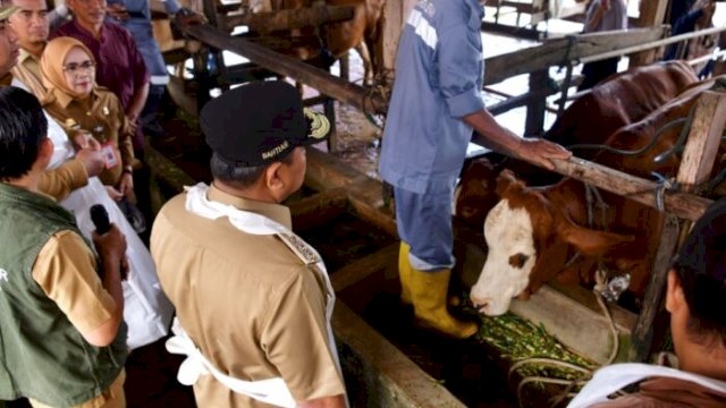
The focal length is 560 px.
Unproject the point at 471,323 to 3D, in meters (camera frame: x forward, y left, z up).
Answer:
(3.42, -0.67, -0.74)

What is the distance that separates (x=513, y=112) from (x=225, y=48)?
4528 millimetres

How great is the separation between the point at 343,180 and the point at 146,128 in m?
2.44

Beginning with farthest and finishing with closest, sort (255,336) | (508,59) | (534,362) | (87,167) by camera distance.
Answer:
(508,59) → (534,362) → (87,167) → (255,336)

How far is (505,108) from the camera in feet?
14.1

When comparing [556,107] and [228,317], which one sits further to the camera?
[556,107]

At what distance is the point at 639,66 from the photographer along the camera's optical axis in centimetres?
511

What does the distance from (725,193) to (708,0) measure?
489 cm

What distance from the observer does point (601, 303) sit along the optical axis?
3.02 metres

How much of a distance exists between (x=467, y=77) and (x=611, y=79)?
106 inches

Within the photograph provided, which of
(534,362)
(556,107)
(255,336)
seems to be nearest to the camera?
(255,336)

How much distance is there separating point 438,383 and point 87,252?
1.64m

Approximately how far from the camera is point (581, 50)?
171 inches

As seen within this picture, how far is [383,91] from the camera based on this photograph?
3.36 metres

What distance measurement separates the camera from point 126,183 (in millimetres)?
3543

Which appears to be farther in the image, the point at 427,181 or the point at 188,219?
the point at 427,181

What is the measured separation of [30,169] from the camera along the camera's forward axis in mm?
1750

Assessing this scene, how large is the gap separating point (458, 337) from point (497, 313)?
0.39m

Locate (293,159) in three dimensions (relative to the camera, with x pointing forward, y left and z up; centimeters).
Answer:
(154, 19, 12)

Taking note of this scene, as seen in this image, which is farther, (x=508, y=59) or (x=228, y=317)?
(x=508, y=59)

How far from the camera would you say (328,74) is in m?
3.93

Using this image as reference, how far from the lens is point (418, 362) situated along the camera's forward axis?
330cm

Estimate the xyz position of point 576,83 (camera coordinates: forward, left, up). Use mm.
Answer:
(5391, -2074, 1172)
